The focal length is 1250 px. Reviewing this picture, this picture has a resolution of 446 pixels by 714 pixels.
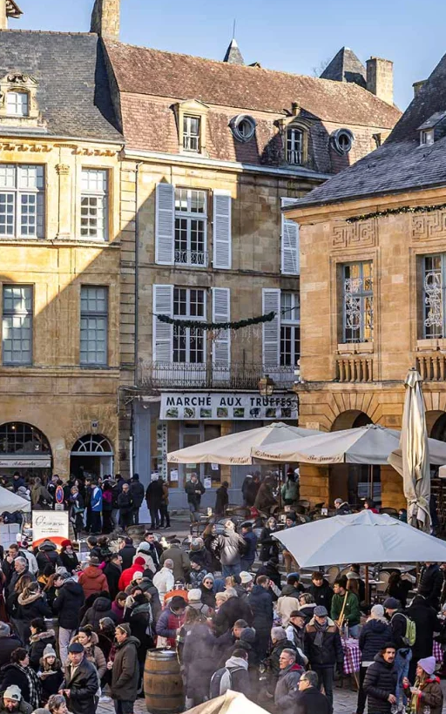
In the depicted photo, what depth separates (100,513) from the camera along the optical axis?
29426 millimetres

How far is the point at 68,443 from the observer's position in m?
34.2

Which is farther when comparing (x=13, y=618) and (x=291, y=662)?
(x=13, y=618)

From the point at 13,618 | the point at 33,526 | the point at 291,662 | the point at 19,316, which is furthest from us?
the point at 19,316

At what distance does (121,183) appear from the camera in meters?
35.1

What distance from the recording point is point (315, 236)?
28889 millimetres

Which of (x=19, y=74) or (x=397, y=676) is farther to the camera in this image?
(x=19, y=74)

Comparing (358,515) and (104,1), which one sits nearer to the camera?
(358,515)

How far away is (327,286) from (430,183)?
3649 millimetres

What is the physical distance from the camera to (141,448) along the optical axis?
116ft

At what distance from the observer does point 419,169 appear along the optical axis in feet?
89.9

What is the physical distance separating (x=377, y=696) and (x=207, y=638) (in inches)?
103

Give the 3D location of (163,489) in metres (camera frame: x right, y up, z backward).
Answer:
(-1.46, -3.24, -30.57)

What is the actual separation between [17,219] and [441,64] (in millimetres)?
12004

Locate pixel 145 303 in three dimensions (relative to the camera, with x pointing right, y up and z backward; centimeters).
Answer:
(-220, 151, -3534)

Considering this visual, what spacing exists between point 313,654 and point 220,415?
74.3 ft

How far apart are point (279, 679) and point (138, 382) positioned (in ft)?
75.8

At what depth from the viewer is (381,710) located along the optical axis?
38.7 ft

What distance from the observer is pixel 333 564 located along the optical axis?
15.0 meters

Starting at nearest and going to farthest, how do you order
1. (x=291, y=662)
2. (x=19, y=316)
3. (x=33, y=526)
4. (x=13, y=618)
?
(x=291, y=662), (x=13, y=618), (x=33, y=526), (x=19, y=316)

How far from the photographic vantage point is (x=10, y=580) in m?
17.3

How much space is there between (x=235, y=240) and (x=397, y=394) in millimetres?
11347

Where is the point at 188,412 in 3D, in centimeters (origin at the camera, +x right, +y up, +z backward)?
(-98, -157, -3550)
